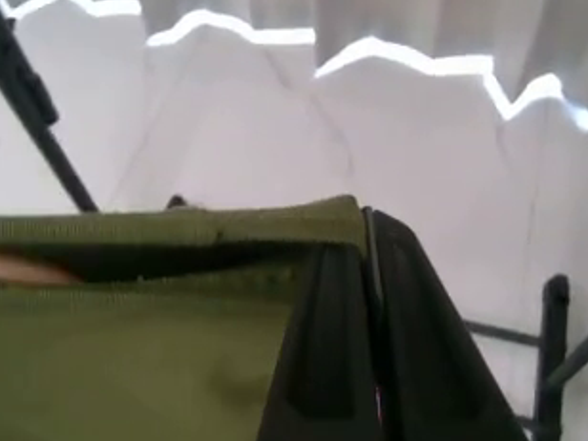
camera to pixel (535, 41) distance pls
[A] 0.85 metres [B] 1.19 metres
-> B
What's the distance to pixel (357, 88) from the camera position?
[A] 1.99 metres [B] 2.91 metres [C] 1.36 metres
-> C
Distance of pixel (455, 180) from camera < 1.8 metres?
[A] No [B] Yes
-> B
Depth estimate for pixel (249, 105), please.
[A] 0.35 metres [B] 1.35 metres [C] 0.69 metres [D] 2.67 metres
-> B
